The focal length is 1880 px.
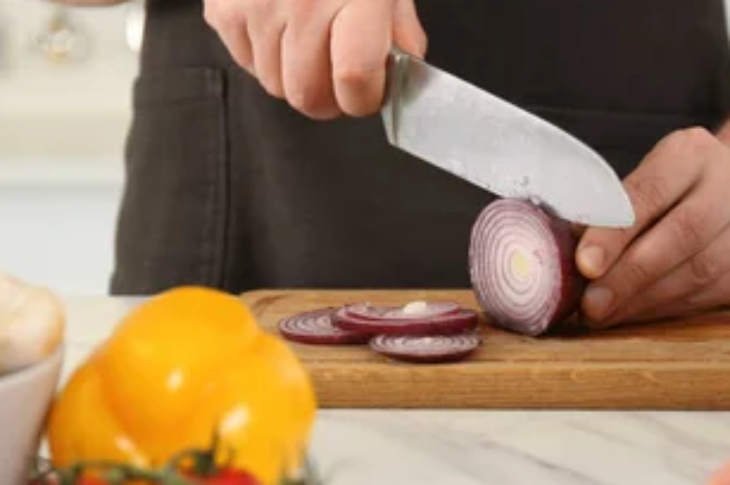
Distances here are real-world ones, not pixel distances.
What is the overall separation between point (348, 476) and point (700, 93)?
2.75ft

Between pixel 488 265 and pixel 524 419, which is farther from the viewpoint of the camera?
pixel 488 265

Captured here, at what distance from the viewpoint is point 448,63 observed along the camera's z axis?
1721 mm

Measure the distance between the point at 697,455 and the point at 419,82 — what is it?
15.2 inches

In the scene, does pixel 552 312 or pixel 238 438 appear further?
pixel 552 312

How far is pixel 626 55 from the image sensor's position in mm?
1742

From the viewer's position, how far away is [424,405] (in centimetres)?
128

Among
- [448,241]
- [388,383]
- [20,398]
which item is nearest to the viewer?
[20,398]

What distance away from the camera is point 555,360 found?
1.30m

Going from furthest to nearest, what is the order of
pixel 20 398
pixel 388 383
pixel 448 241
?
1. pixel 448 241
2. pixel 388 383
3. pixel 20 398

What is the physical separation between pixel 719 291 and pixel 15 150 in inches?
71.2

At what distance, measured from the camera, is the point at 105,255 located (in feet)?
9.43

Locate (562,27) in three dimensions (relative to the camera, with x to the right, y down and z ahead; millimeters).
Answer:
(181, -198, 1725)

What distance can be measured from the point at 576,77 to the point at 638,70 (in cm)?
6

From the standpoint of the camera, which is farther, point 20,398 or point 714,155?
point 714,155

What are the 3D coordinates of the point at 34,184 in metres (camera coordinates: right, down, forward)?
(-0.50, -0.09, 2.87)

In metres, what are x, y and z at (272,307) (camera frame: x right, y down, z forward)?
(-0.08, 0.05, 1.55)

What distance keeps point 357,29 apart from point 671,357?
1.04ft

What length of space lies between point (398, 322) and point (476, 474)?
305mm

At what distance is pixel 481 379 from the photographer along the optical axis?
1.27 metres

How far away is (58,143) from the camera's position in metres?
3.20

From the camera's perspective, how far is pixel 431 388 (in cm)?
128

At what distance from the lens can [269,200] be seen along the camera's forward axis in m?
1.76
